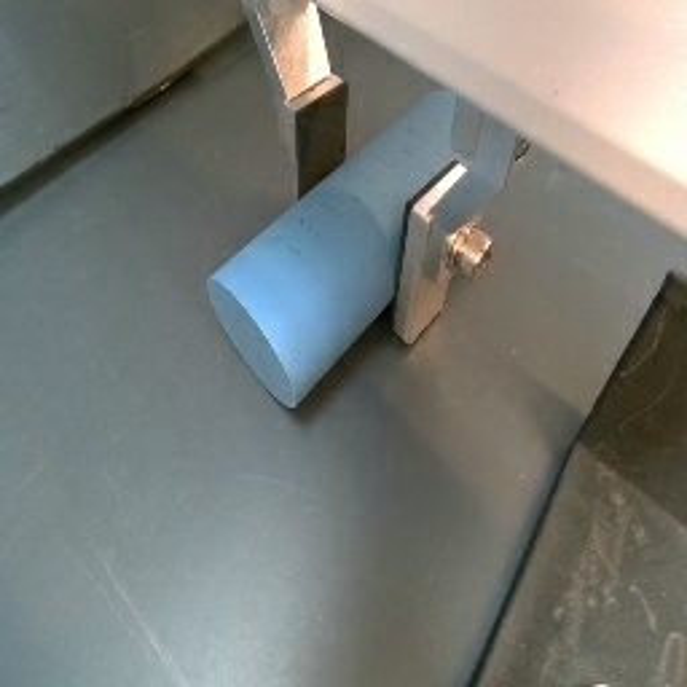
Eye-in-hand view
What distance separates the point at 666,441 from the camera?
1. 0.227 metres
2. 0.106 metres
2
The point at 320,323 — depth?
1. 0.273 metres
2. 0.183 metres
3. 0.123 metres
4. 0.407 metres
3
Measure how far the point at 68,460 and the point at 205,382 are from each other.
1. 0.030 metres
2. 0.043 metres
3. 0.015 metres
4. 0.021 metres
2
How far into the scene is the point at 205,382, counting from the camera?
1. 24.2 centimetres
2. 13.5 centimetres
2
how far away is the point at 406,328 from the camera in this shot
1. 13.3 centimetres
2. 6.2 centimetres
1
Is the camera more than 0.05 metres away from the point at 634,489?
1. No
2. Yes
2
